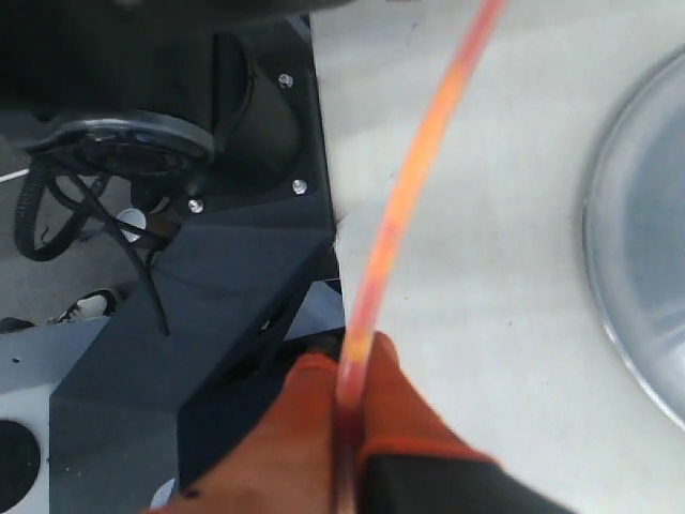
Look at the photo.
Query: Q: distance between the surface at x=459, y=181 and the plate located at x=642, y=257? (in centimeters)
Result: 11.1 centimeters
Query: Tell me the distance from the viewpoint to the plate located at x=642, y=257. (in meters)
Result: 0.300 meters
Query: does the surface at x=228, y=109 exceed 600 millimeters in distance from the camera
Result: No
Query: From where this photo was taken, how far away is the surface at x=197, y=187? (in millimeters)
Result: 333 millimeters
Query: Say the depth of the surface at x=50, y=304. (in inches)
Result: 51.1 inches
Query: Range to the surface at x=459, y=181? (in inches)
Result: 13.2 inches
